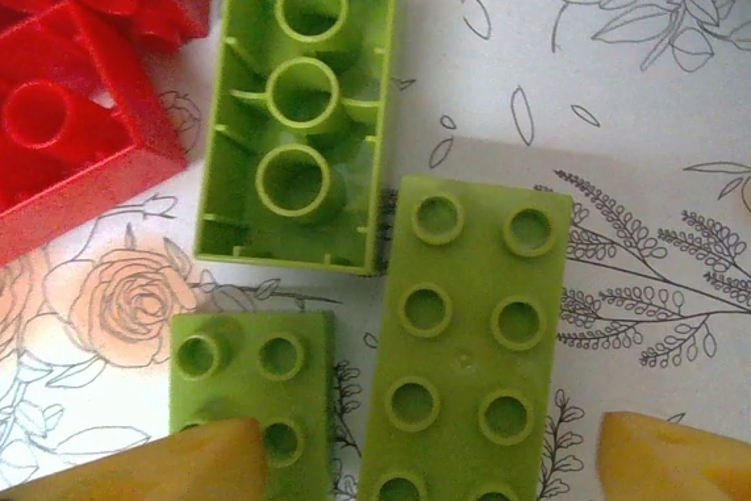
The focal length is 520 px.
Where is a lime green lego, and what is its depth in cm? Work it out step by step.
Position in the image: (451, 455)
Endpoints: (379, 350), (551, 372)
Size in the image = √((551 − 379)² + (372 − 350)²) = 173 px
Real size ≈ 3.0 cm
Distance from the camera = focal length × real size ÷ size in the image = 520 × 3.0 ÷ 173 = 9.0 cm
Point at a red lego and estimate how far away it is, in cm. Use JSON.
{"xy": [88, 140], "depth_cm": 9.8}
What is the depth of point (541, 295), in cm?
9.0
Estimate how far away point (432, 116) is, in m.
0.11
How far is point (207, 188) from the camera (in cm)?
9.1
